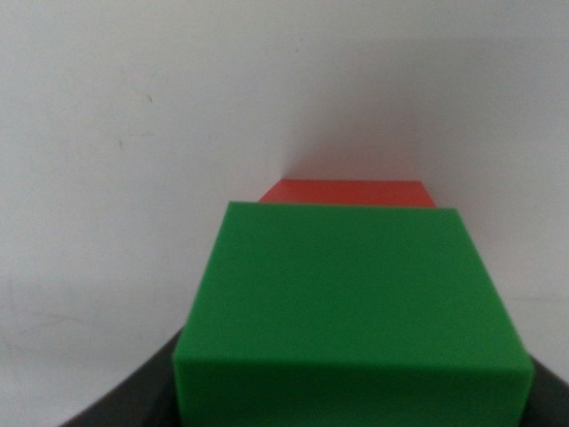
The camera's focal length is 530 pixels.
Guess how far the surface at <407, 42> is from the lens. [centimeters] 17.2 centimeters
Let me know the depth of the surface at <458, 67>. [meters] 0.172 meters
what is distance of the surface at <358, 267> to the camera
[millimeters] 100 millimeters
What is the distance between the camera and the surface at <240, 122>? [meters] 0.184 meters
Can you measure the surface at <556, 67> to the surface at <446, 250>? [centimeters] 9.6 centimeters
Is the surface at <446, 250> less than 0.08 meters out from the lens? no
